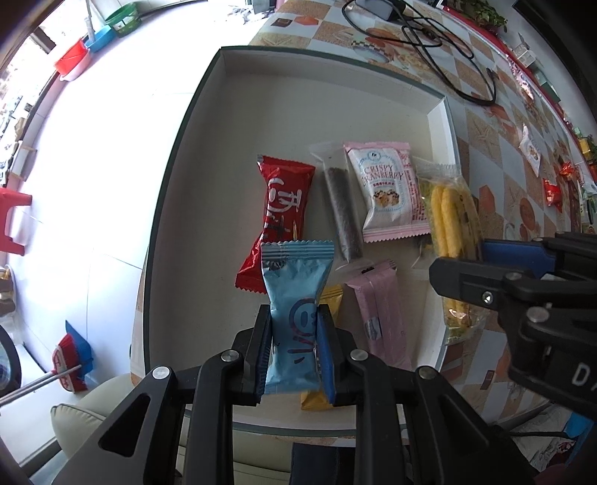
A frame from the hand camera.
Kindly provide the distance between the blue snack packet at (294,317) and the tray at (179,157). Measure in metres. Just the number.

0.125

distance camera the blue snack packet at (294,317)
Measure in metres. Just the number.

0.108

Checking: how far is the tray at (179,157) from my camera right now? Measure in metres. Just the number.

0.131

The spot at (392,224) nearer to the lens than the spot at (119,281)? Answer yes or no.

yes

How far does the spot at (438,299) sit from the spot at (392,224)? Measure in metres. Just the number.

0.072

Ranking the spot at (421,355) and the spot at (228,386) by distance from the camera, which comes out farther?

spot at (421,355)

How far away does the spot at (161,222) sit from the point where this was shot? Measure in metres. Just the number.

0.128

